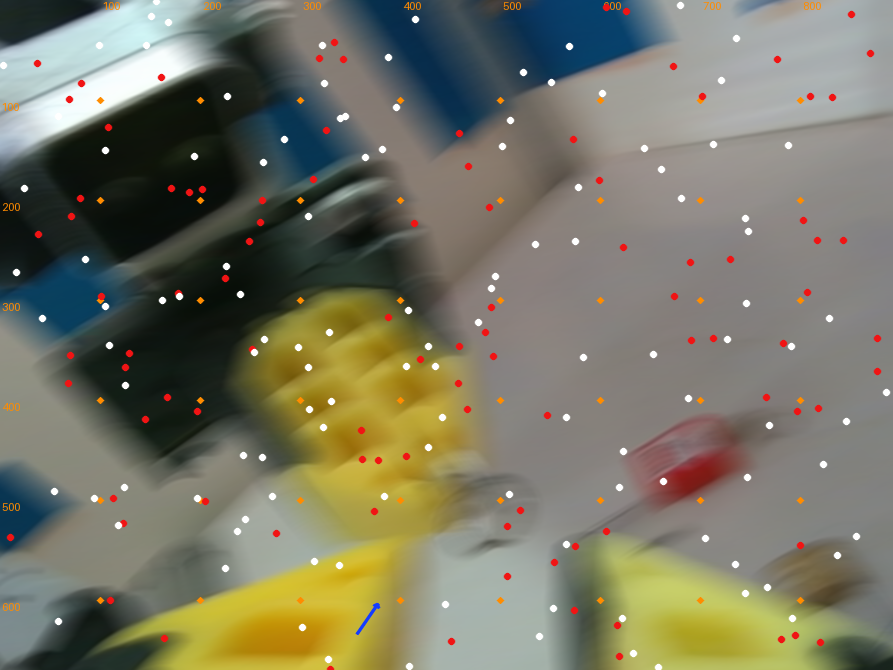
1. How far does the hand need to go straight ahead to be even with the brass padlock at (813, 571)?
Close to 15.3 centimetres.
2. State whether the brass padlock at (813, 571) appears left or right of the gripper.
Easy: right.
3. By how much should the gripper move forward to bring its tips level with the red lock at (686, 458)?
Around 24.8 centimetres to go.
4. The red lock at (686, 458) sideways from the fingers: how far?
Around 11.8 centimetres right.
